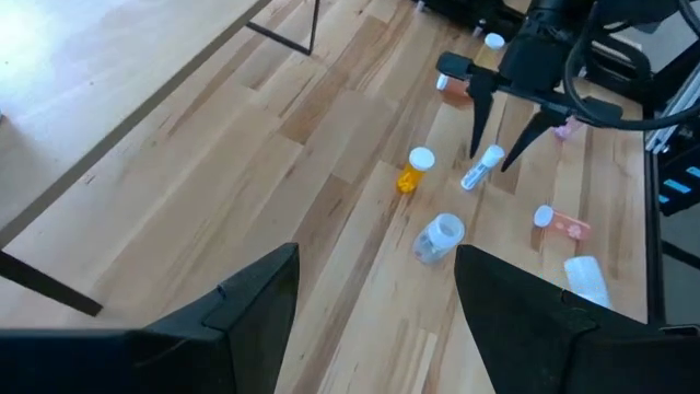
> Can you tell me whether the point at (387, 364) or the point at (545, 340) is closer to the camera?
The point at (545, 340).
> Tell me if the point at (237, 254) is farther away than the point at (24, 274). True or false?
True.
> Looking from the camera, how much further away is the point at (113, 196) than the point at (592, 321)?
29.4 cm.
